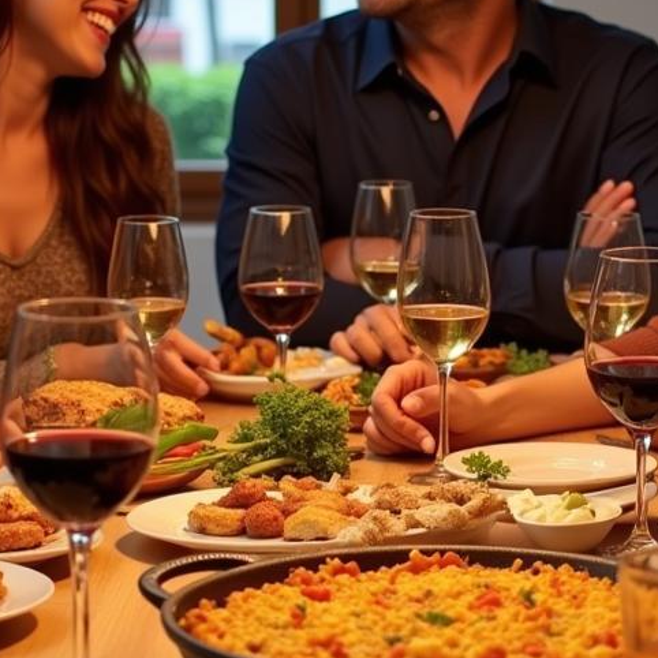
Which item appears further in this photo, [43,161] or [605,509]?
[43,161]

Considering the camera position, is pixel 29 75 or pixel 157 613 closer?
pixel 157 613

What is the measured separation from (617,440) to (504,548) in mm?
704

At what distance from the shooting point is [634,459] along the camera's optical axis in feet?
6.67

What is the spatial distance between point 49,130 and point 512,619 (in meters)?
2.16

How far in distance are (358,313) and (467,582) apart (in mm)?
1576

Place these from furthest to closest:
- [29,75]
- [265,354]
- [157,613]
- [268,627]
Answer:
[29,75], [265,354], [157,613], [268,627]

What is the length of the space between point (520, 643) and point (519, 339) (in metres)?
1.76

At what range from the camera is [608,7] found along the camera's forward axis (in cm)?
541

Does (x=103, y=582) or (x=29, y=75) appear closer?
(x=103, y=582)

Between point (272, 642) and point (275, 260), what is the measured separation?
1.10m

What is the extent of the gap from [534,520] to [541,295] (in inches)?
54.1

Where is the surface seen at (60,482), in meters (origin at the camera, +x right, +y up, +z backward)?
(-0.17, -0.10, -1.28)

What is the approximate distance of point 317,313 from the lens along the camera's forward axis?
301 cm

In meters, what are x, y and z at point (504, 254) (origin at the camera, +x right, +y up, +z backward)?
(0.28, 0.12, -3.08)

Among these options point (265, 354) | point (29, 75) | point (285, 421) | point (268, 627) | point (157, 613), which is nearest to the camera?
point (268, 627)

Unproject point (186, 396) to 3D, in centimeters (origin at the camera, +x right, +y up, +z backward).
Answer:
(-18, -9, -250)

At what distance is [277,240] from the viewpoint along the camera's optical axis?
2342mm

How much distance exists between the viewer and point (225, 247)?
11.2 feet

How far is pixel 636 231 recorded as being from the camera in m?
2.42

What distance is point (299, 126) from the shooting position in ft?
11.5

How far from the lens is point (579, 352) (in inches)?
106

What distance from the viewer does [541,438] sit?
2.29m
